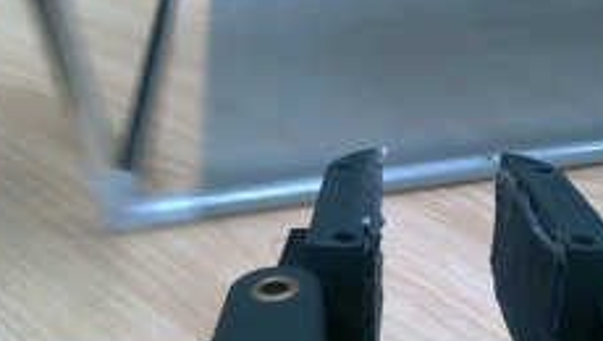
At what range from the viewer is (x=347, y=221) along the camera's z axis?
82 mm

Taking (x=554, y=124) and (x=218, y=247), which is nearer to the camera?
(x=218, y=247)

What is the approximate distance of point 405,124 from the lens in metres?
0.274

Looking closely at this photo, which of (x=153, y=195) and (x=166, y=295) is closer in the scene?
(x=166, y=295)

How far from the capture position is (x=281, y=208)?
0.234m

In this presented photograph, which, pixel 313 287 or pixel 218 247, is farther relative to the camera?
pixel 218 247

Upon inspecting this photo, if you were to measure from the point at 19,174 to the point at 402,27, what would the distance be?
227mm

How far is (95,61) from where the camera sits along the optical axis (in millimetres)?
352

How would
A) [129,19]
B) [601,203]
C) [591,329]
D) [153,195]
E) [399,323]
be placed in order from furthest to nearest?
[129,19]
[153,195]
[601,203]
[399,323]
[591,329]

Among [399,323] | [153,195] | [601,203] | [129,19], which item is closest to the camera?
[399,323]

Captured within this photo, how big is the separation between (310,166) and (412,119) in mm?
60

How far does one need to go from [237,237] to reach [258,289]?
0.494ft

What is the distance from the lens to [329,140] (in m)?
0.269

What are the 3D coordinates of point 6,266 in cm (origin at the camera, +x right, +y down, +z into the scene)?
(-10.4, 3.5, 22.2)

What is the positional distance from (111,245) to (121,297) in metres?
0.028

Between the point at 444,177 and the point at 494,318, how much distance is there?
74 mm

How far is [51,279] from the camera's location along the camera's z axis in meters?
0.215

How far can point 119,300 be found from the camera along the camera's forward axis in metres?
0.203

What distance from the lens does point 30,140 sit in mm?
289

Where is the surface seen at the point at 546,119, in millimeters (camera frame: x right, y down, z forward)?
(121, -25, 267)

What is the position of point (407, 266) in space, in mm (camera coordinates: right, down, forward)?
(39, 35, 202)

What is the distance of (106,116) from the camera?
30.1cm

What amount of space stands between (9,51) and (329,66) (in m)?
0.193
